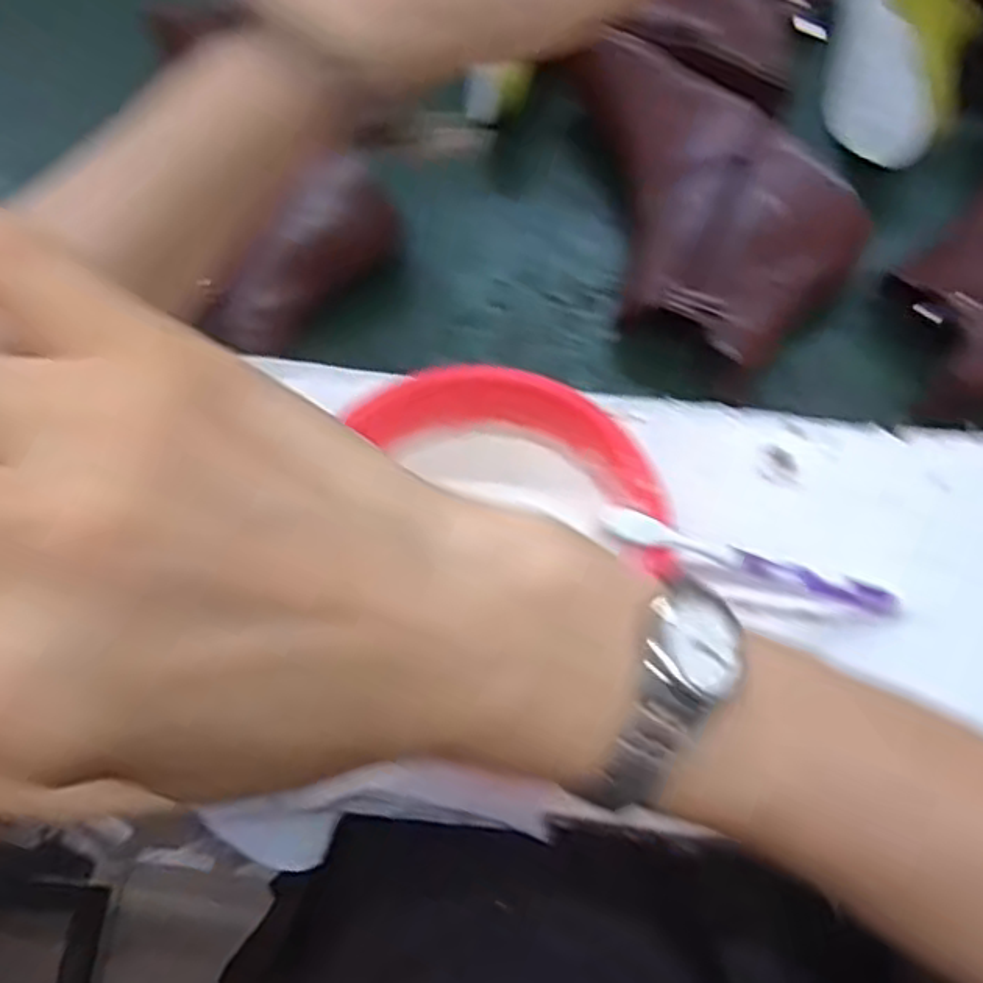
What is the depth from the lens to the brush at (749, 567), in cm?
44.9
